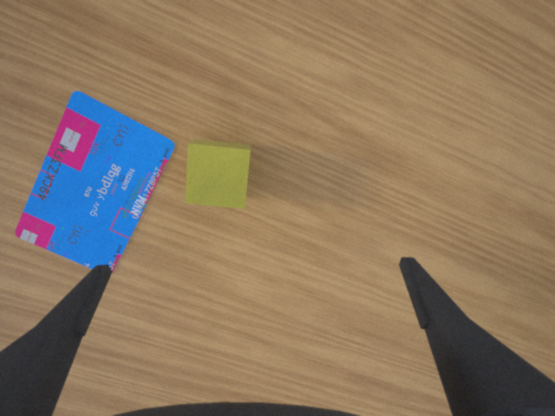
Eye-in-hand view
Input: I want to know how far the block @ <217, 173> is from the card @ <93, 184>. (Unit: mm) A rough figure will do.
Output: Approximately 73 mm
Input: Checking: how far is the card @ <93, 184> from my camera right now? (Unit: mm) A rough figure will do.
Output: Approximately 180 mm
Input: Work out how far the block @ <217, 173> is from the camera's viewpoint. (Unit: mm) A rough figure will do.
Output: Approximately 157 mm
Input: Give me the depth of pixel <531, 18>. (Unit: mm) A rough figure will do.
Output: Approximately 178 mm
